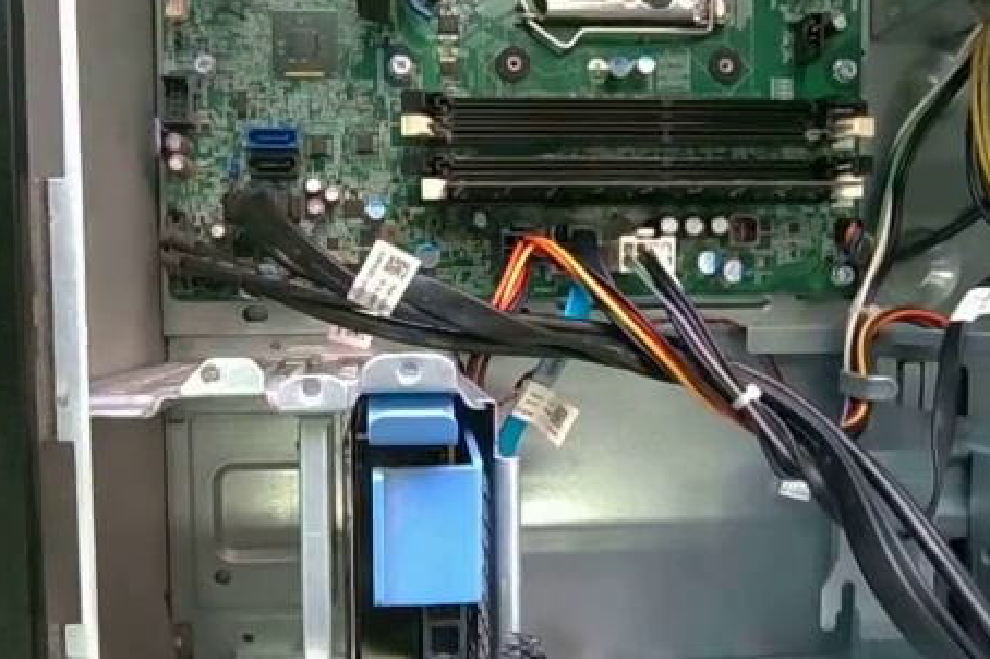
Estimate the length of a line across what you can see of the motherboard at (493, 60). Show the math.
Actual size ≈ 24.5 cm
Endpoints: (160, 60), (860, 60)
Size in the image = 860 - 160 = 700 px
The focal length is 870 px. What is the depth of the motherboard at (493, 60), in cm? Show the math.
Distance = focal length × actual size / size in the image = 870 × 24.5 / 700 = 30.4 cm
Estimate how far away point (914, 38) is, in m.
0.311
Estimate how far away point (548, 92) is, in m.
0.298
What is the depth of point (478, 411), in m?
0.174
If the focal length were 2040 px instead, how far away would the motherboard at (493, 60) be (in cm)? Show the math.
Distance = focal length × actual size / size in the image = 2040 × 24.5 / 700 = 71.4 cm
